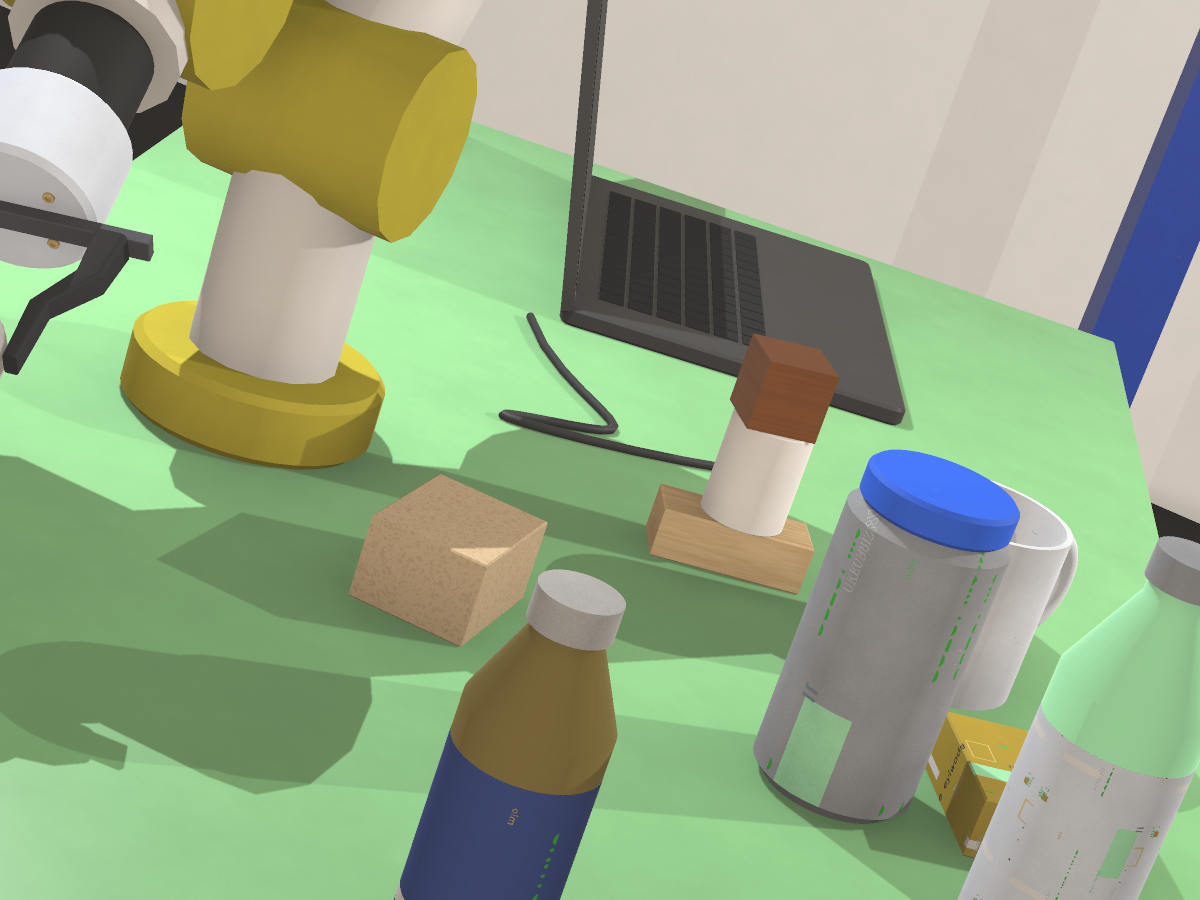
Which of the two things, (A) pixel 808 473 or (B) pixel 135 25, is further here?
(A) pixel 808 473

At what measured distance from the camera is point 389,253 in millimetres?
1573

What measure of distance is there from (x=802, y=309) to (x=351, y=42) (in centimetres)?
60.1

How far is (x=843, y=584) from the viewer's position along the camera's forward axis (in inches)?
40.48

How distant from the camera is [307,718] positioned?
39.19 inches

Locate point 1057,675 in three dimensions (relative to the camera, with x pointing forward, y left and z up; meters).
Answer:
(0.934, -0.170, -0.084)

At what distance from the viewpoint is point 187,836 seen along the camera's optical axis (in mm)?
890

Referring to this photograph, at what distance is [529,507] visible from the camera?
1265 mm

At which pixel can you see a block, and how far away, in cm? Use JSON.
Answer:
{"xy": [725, 546], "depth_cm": 125.6}

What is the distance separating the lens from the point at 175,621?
1.04 metres

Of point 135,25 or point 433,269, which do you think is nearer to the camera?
point 135,25

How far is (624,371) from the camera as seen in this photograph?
4.937 ft

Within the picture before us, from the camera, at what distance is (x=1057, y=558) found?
1.19 m

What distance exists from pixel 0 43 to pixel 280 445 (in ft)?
12.84

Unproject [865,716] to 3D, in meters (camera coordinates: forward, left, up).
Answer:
(1.033, -0.109, -0.109)

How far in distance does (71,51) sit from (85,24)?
0.055 feet

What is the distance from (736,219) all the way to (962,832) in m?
0.91

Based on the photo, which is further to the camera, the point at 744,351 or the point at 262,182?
the point at 744,351

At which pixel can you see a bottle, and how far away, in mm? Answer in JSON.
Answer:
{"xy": [523, 755], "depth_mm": 805}
